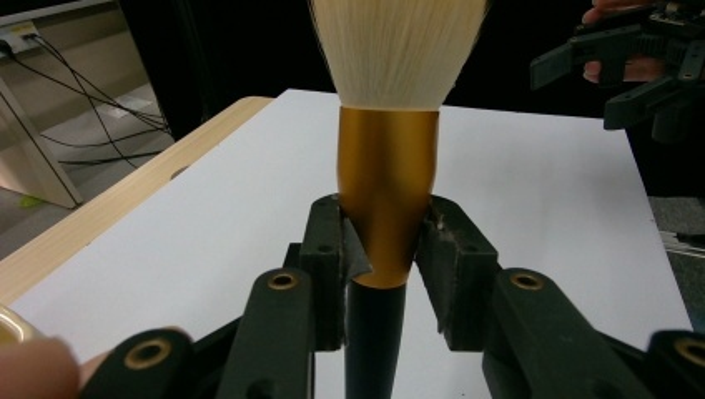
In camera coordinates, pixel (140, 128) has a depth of 190.4 cm.
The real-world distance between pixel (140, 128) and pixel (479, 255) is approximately 219.9 cm.
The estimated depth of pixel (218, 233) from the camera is 35.7 cm.
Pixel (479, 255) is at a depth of 7.4 cm.
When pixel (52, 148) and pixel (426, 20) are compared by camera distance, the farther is pixel (52, 148).
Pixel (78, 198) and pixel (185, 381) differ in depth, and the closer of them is pixel (185, 381).
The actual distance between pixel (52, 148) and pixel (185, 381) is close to 226.2 cm.
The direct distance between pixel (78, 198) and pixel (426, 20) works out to 181.3 cm.
